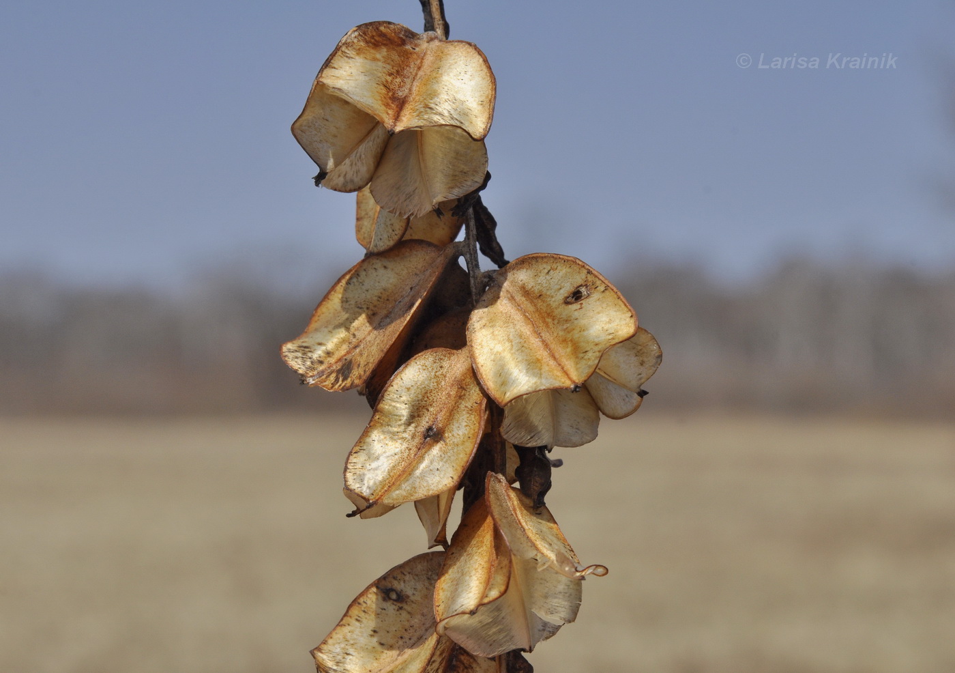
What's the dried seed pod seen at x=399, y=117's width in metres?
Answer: Somewhere near 0.017 metres.
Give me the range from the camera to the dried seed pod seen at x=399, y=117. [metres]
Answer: Approximately 0.117 metres.
